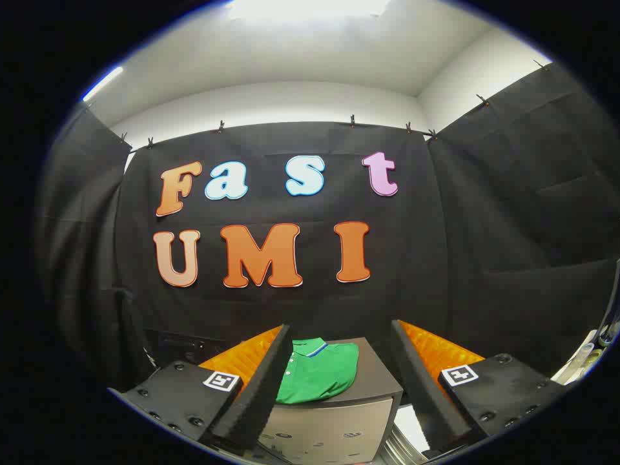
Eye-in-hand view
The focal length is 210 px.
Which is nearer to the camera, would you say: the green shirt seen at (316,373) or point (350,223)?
the green shirt seen at (316,373)

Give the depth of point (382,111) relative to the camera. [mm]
~1808 mm

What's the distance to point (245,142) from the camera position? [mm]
~1222 mm

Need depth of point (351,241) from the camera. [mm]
~1065 mm

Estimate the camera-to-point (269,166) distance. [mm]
~1164 mm

